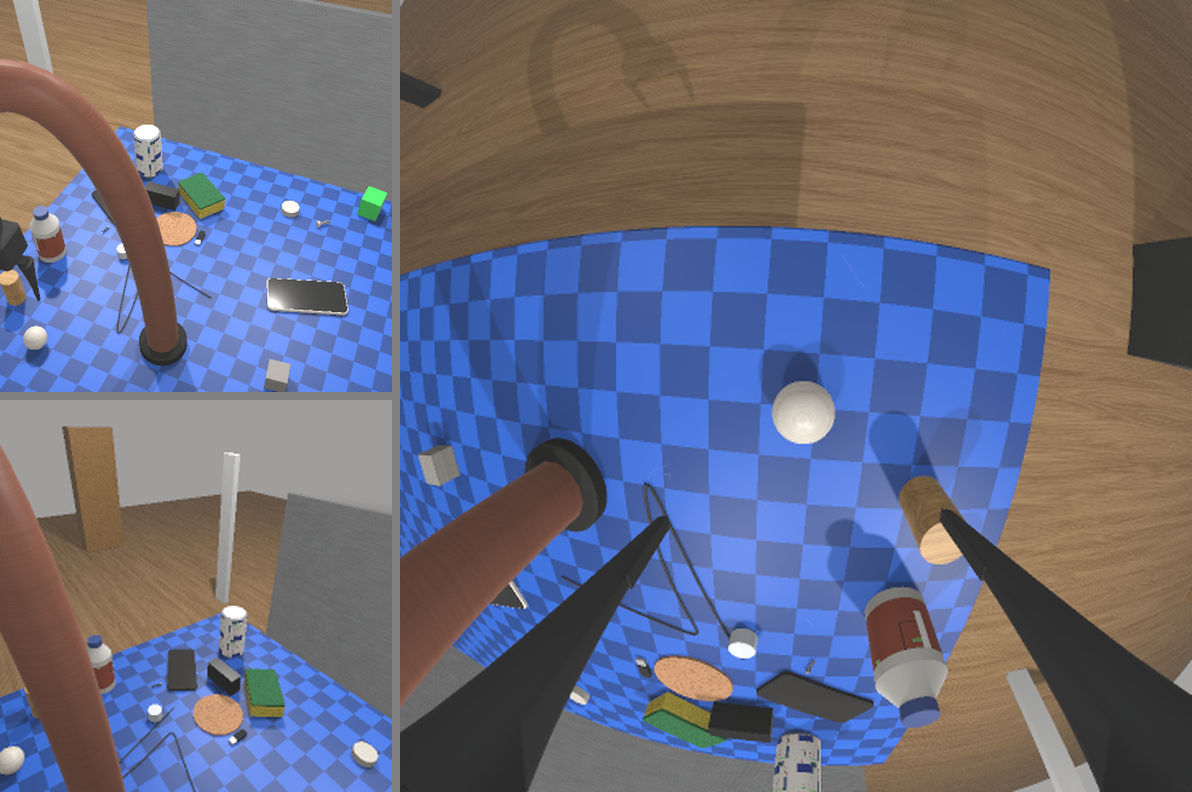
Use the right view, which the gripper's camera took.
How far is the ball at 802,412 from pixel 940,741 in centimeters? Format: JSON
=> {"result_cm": 259.8}
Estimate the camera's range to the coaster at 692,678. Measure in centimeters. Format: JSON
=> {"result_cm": 34.6}
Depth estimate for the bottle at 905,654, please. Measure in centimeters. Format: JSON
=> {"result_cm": 22.3}
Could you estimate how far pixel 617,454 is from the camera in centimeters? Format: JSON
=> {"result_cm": 28.6}
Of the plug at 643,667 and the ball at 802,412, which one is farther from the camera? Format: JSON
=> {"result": "plug"}
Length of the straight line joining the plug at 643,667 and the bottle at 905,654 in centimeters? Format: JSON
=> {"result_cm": 33.6}
